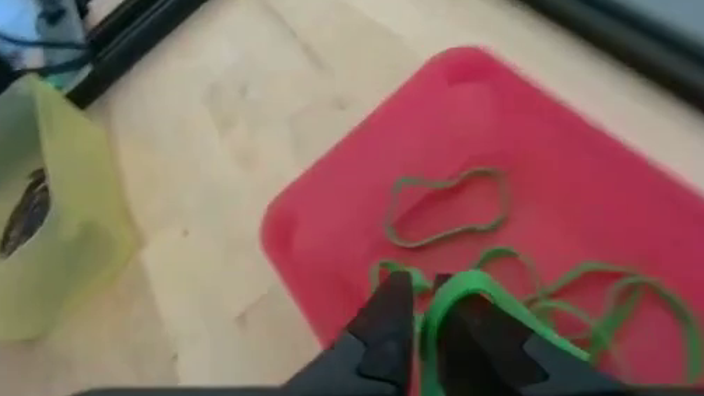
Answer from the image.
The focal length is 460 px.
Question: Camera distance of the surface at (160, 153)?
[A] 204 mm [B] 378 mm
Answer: [B] 378 mm

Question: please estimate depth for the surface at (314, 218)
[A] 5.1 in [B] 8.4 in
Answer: [B] 8.4 in

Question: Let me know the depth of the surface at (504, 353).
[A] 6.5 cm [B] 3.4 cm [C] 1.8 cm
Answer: [A] 6.5 cm

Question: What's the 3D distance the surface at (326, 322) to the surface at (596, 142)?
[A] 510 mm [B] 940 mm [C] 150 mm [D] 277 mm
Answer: [C] 150 mm

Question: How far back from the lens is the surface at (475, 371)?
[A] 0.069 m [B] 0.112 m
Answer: [A] 0.069 m

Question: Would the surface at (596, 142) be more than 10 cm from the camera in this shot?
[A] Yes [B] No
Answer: [A] Yes

